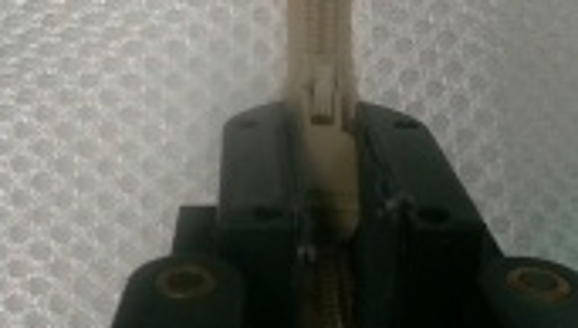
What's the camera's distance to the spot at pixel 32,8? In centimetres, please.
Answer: 12.1 cm
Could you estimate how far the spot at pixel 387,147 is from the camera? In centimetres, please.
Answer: 8.6 cm
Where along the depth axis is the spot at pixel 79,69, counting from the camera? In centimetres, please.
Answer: 12.2 cm
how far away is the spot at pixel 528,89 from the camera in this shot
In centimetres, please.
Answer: 12.7 cm
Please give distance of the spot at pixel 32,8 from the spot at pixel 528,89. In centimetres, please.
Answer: 8.5 cm
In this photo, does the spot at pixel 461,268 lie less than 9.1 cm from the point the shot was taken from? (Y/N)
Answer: Y
